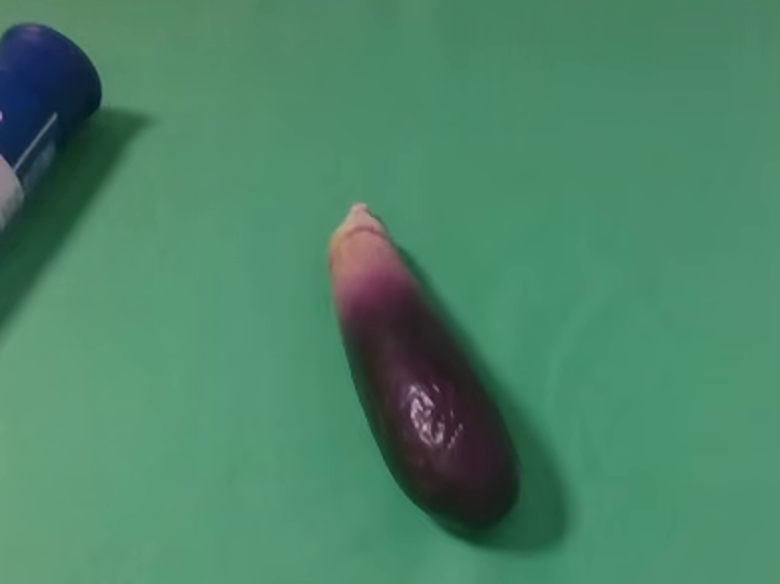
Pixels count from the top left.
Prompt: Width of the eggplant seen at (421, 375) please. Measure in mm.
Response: 40 millimeters

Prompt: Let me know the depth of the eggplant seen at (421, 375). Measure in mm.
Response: 401 millimeters

